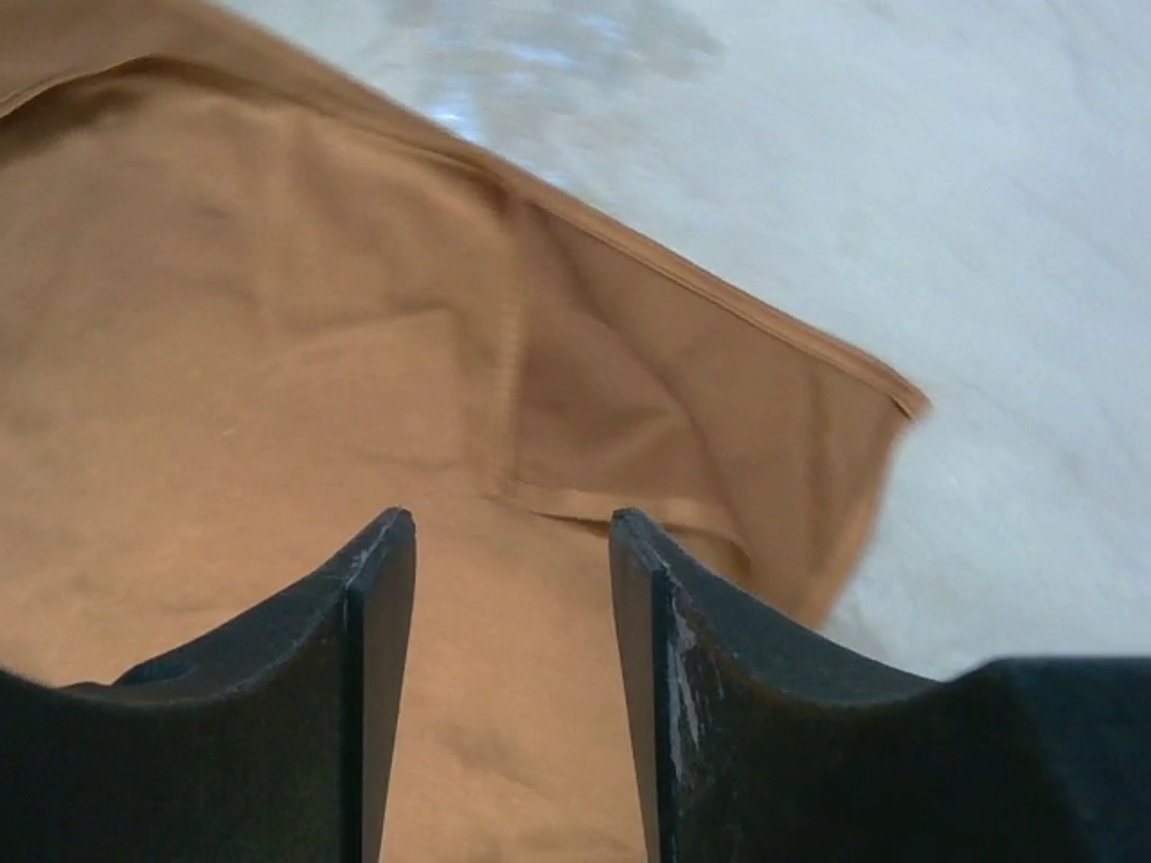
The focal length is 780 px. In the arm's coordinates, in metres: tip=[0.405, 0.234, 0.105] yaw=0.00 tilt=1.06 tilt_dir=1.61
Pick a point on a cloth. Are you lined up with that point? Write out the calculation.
Cloth: at (169, 313)
Going straight down, the gripper lands at: (531, 542)
Offset right in the image ≈ -0.118 m
Offset up in the image ≈ 0.074 m
Image right, in the arm's axes = (cos(yaw), sin(yaw)) = (cos(0.00), sin(0.00)) = (1.000, 0.000)
Image up, in the arm's axes = (-sin(yaw), cos(yaw)) = (0.000, 1.000)
Move = offset right * image right + offset up * image up = -0.118 * (1.000, 0.000) + 0.074 * (0.000, 1.000) = (-0.118, 0.074) m
Target = tip + move = (0.405, 0.234) + (-0.118, 0.074) = (0.287, 0.308) m
Length of the move = sqrt((-0.118)^2 + 0.074^2) = 0.139 m
Lined up (within 0.02 m)? 0.139 >= 0.02, so no
